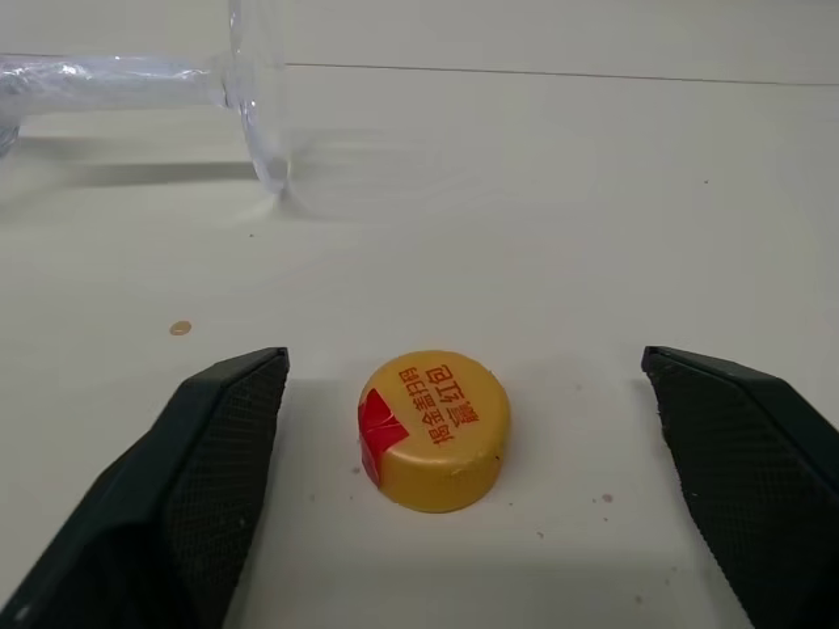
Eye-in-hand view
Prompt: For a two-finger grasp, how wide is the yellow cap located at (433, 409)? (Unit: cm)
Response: ~2.7 cm

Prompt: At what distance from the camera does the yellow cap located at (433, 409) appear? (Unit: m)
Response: ~0.095 m

